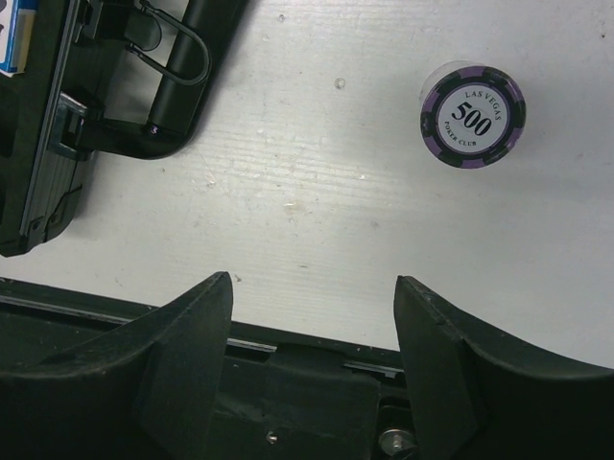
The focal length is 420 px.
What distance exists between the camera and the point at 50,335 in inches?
14.37

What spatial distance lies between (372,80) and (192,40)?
3.84 inches

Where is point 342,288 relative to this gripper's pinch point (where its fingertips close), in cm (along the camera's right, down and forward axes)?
(2.3, 2.2, 13.4)

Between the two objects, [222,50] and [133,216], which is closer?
[222,50]

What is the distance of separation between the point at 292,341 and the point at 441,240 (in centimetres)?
13.7

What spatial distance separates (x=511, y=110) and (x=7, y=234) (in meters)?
0.289

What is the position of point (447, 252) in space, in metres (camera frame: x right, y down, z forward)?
(0.088, 0.014, 0.256)

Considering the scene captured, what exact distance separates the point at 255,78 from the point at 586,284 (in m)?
0.232

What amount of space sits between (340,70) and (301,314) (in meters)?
0.166

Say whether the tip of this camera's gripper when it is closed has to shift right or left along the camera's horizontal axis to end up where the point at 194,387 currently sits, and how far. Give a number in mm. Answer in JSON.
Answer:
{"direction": "left", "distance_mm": 29}

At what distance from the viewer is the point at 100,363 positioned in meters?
0.068

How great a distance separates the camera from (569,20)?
0.642ft

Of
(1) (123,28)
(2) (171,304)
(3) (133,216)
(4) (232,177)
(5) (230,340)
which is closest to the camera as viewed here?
(2) (171,304)

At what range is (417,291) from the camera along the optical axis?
0.118 m

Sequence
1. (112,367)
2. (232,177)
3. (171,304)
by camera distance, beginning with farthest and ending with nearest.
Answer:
(232,177), (171,304), (112,367)

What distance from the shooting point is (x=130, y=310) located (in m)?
0.335

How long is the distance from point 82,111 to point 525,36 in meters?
0.231

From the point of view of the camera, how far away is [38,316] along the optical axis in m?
0.361

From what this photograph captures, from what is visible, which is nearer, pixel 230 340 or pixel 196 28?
pixel 196 28

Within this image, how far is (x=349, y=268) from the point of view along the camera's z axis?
0.906 feet

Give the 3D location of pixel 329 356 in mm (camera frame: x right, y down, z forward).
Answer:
(17, 98, 319)

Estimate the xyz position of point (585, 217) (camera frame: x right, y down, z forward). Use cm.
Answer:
(15.8, -0.7, 22.9)

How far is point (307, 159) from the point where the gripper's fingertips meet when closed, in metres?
0.120

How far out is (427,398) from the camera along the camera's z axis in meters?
0.101

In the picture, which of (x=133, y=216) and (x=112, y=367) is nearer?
(x=112, y=367)

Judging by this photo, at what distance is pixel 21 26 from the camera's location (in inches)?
7.74

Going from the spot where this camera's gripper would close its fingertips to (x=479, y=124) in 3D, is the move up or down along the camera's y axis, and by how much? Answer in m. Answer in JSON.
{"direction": "up", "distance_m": 0.060}
